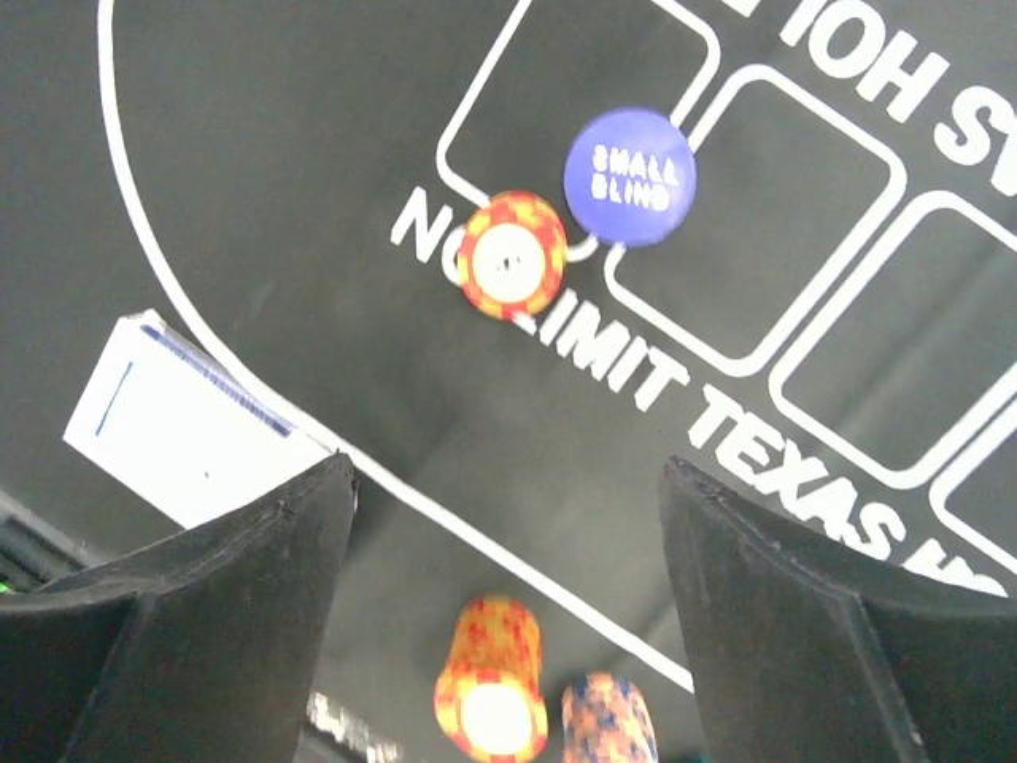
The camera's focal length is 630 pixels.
### Let me know whether the small-blind button @ x=631, y=177 exceeds 2 centimetres in width.
Yep

### Depth estimate for the small-blind button @ x=631, y=177, please. (Unit: centimeters) A rough figure will do.
23 centimetres

